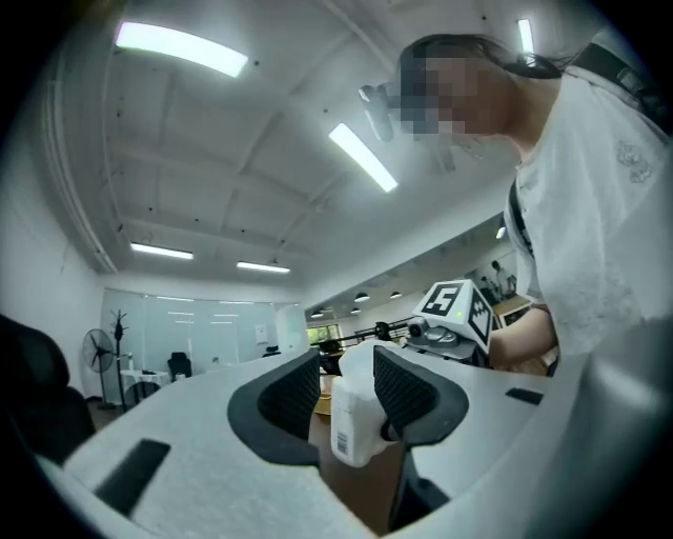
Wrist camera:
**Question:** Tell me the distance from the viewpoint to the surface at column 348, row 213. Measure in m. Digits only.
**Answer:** 3.76

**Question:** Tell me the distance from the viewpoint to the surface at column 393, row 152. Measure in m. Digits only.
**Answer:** 2.40

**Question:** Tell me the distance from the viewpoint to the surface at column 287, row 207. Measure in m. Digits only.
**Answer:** 3.12

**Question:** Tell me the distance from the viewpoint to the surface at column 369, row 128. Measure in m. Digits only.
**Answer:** 1.95

